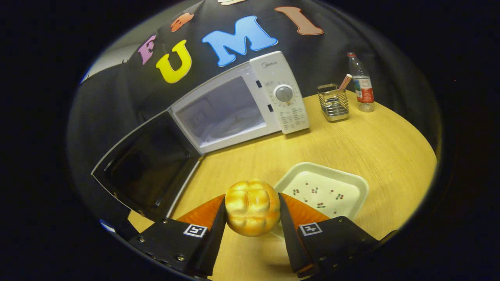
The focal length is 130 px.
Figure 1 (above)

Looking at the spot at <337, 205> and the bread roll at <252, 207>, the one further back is the spot at <337, 205>.
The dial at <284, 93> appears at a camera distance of 0.249 m.
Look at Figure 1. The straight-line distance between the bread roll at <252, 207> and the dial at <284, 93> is 0.250 m.
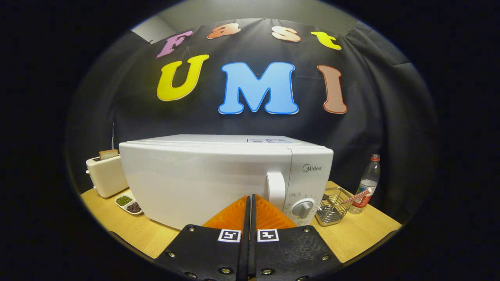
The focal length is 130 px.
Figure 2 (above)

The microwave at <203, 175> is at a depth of 0.149 m.
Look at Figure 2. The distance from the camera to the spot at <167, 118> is 0.507 m.
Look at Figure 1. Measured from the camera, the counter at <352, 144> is 0.215 m away.
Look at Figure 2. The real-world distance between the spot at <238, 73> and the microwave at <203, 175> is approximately 0.525 m.
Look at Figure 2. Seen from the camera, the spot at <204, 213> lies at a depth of 0.161 m.
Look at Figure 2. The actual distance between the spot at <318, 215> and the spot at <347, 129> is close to 0.452 m.
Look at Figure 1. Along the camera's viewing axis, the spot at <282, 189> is 0.212 m out.
